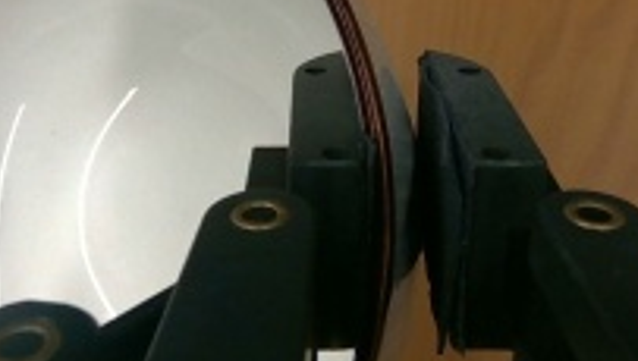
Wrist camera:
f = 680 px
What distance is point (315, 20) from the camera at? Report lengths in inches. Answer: Around 4.6 inches.
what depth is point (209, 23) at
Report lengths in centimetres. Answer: Around 13.0 centimetres.
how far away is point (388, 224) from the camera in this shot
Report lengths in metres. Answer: Around 0.088 metres.
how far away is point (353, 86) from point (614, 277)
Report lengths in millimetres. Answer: Around 46 millimetres.
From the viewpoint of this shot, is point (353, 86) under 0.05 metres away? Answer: No.
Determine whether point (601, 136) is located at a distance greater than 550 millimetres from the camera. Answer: No.
